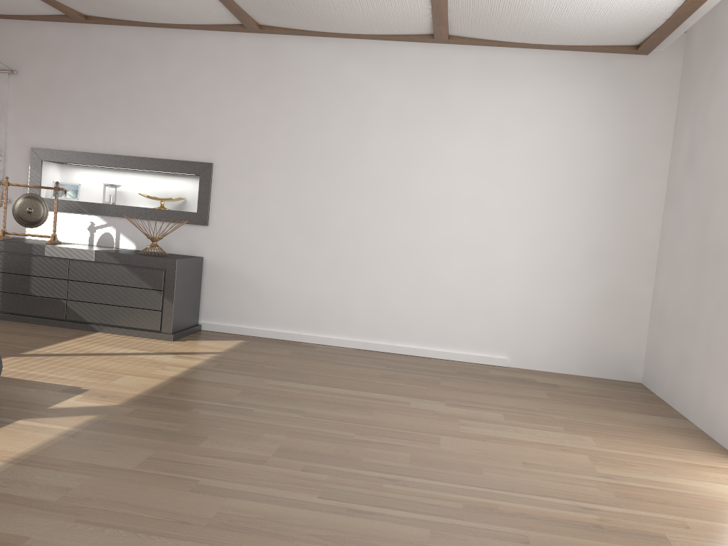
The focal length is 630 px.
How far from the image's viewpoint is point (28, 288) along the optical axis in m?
4.80

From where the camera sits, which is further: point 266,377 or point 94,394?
point 266,377

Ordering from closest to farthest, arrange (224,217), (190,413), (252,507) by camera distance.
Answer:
(252,507) < (190,413) < (224,217)

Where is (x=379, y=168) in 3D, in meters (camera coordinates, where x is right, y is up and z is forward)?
(0.13, 0.82, 4.94)

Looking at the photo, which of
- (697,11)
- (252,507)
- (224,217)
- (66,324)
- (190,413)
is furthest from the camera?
(224,217)

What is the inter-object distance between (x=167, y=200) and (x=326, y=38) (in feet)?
6.07

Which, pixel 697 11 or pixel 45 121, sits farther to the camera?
pixel 45 121

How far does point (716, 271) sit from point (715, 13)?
1.73 metres

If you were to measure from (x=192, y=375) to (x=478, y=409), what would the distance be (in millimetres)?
1687

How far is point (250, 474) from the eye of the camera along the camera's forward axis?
239 centimetres

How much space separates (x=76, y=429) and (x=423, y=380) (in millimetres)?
2194

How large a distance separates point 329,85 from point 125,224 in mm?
2045

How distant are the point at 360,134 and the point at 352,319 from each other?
147cm

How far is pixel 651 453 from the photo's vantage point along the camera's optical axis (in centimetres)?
310

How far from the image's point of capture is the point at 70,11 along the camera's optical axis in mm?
4712

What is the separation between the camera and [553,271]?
4.81 meters

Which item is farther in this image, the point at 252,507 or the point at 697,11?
the point at 697,11

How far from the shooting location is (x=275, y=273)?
5106 millimetres

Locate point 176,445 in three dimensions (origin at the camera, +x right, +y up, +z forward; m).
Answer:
(-0.78, -0.71, 2.61)

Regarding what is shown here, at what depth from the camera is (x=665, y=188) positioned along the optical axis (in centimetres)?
466

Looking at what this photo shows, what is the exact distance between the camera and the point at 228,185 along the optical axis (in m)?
5.12

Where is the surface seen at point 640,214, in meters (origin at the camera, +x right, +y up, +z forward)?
(2.06, 0.44, 4.70)

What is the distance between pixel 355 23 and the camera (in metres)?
4.27
